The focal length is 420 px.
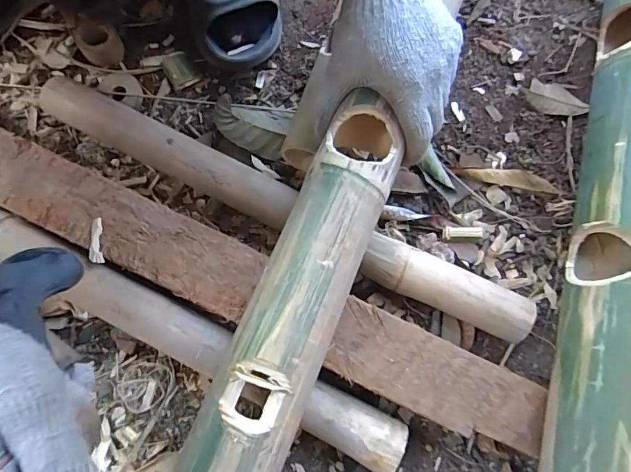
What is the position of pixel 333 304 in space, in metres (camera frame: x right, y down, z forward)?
(0.013, 0.052, 0.315)

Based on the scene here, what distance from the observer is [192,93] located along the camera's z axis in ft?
1.58

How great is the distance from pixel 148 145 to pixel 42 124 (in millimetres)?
146

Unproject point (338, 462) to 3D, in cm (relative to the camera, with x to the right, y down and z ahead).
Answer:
(2.1, 21.1, 38.8)

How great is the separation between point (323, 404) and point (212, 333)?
11.6 centimetres

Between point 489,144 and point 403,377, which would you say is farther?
point 489,144

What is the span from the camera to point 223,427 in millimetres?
280

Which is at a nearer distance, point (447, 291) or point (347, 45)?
point (347, 45)

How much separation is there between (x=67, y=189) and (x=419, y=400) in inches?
14.65

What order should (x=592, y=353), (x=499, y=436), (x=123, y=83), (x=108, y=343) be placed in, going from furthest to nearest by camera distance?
(x=123, y=83)
(x=108, y=343)
(x=499, y=436)
(x=592, y=353)

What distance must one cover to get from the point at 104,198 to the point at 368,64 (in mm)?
269

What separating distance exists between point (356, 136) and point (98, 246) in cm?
26.1

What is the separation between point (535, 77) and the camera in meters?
0.50

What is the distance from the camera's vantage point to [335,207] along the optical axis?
324 millimetres

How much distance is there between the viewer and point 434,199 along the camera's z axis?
459mm

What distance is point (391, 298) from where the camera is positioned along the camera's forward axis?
43.2 centimetres

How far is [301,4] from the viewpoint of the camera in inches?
20.52

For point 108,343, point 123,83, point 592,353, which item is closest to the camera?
point 592,353

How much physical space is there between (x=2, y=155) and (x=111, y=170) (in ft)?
0.31

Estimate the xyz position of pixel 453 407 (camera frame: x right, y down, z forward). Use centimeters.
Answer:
(11.7, 14.6, 35.4)

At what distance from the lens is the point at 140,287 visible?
0.38 metres

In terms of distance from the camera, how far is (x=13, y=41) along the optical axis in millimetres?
489

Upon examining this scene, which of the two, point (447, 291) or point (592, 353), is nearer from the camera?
point (592, 353)
